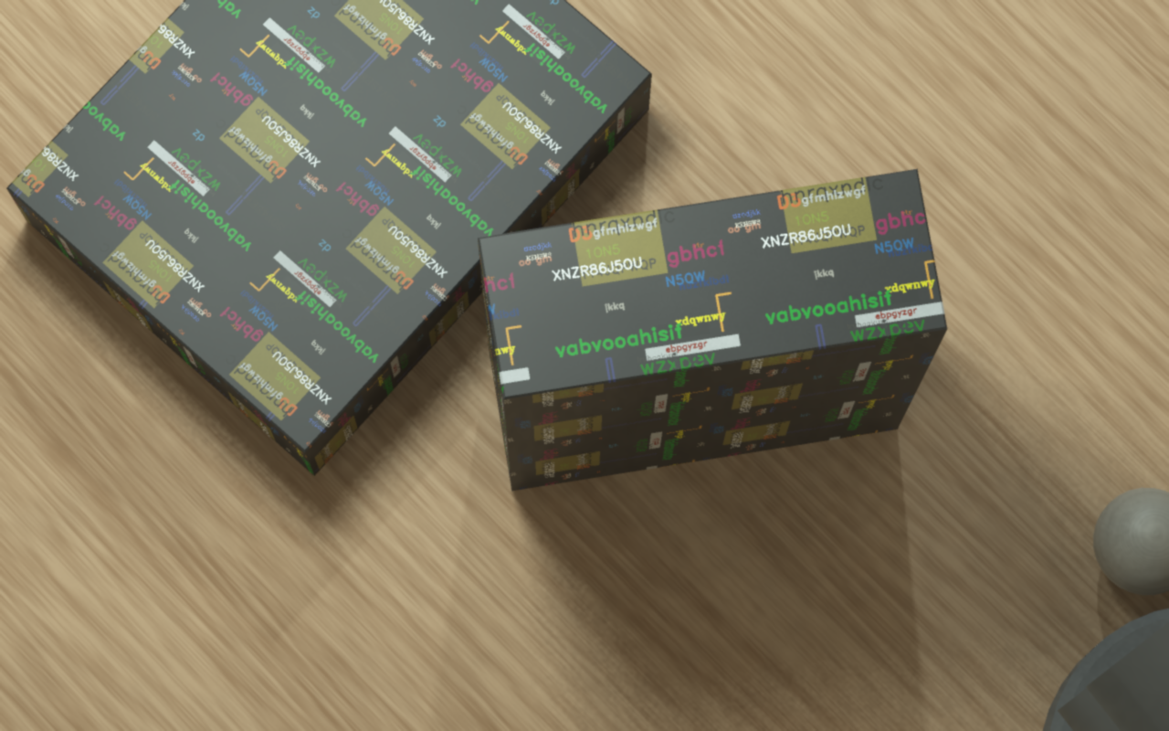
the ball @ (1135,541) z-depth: 1.41 m.
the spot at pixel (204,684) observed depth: 1.44 m.
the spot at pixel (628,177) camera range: 1.48 m.
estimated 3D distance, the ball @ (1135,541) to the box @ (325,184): 0.35 m.
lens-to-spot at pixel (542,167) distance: 1.42 m.
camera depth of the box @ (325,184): 1.42 m.
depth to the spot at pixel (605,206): 1.48 m.
